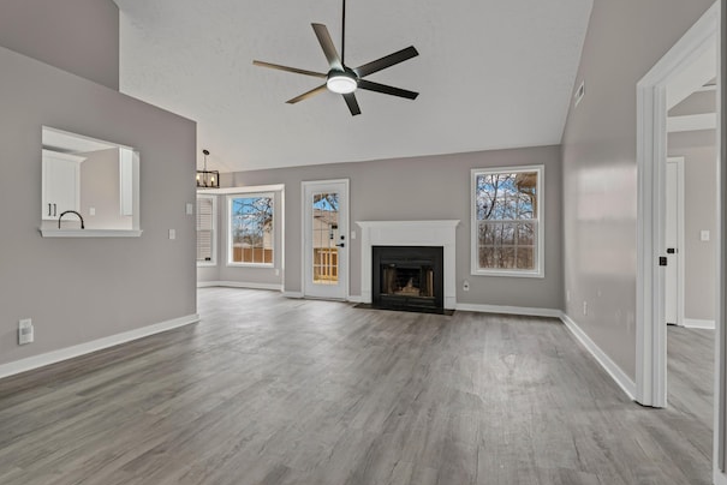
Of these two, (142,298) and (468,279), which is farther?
(468,279)

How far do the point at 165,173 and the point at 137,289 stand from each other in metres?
1.36

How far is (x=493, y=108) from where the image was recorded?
15.5 ft

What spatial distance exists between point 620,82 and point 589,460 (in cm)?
261

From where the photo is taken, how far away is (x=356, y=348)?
3589 millimetres

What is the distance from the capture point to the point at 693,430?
2.08m

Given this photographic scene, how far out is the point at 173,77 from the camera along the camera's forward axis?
194 inches

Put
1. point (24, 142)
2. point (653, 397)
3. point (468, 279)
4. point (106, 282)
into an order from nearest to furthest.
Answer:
point (653, 397), point (24, 142), point (106, 282), point (468, 279)

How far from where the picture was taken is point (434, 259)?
5687mm

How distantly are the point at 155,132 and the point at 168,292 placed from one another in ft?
6.03

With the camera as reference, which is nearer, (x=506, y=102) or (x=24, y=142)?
(x=24, y=142)

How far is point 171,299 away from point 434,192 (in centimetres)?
397

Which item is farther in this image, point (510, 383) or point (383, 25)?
point (383, 25)

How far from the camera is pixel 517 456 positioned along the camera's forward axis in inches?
71.2

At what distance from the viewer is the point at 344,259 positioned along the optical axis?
6.42m

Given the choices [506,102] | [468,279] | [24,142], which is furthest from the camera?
[468,279]

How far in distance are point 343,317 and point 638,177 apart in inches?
143

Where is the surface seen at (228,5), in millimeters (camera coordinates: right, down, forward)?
(-1410, -2485, 3880)

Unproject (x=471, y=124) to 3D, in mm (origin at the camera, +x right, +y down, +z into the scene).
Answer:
(1483, -1620, 5055)

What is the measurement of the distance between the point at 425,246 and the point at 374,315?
1.38m

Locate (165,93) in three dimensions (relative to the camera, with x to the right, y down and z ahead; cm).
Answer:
(-281, -212, 523)

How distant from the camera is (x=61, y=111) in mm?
3212

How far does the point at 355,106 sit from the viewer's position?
3.46m
